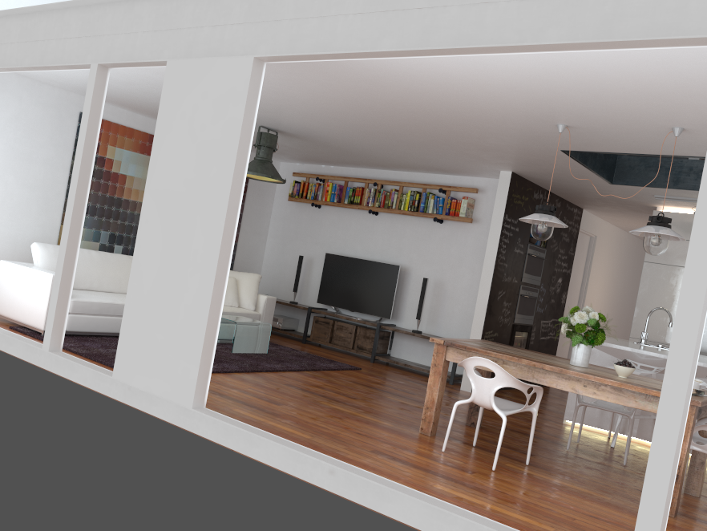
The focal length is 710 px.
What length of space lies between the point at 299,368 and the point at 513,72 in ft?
13.0

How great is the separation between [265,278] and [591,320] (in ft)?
20.9

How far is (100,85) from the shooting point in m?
5.12

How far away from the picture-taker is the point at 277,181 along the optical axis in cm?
809

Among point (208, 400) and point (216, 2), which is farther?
point (208, 400)

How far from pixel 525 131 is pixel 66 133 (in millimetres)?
5049

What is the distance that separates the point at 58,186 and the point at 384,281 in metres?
4.06

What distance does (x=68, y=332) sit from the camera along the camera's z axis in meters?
6.70

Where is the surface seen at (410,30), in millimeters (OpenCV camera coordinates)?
(288, -1199, 3652)

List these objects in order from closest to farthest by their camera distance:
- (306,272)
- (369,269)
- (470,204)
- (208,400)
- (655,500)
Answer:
(655,500), (208,400), (470,204), (369,269), (306,272)

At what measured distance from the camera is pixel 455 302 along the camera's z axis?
8.78m

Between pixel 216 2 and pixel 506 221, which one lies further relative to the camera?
pixel 506 221

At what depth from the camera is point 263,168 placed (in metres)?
7.79

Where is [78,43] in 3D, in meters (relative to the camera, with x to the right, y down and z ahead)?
(-2.10, -1.69, 5.43)

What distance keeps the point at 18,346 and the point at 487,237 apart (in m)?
5.35

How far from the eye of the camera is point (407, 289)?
30.2 ft

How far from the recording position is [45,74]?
283 inches

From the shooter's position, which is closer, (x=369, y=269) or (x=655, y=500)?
(x=655, y=500)

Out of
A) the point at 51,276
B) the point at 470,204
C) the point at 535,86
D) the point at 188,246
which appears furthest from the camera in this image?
the point at 470,204

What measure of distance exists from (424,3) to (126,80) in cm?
403

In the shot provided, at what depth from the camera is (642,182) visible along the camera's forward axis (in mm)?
7405

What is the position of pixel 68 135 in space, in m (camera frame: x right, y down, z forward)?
(-3.19, -1.45, 7.94)

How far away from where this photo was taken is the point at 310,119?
278 inches
